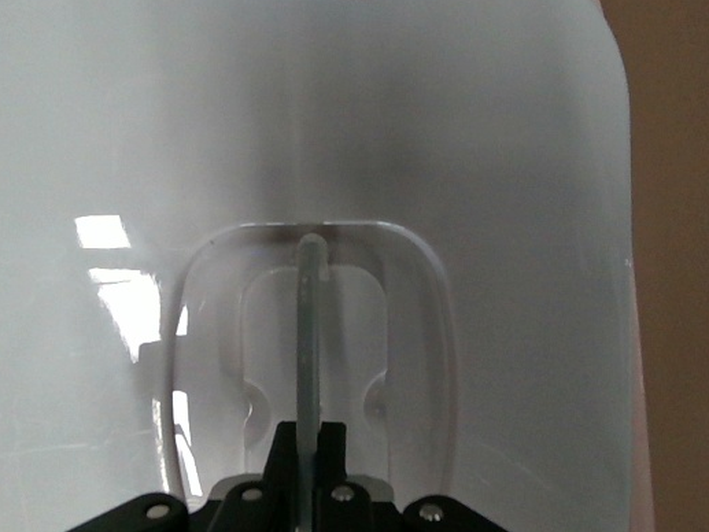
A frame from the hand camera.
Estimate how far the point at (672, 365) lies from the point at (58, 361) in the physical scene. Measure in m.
About 0.387 m.
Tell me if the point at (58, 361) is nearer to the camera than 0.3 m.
Yes.
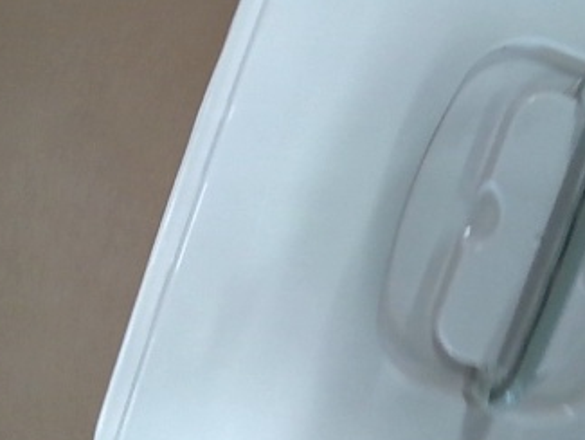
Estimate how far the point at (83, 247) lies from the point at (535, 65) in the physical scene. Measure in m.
About 0.250 m.
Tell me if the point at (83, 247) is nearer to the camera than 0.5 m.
Yes.
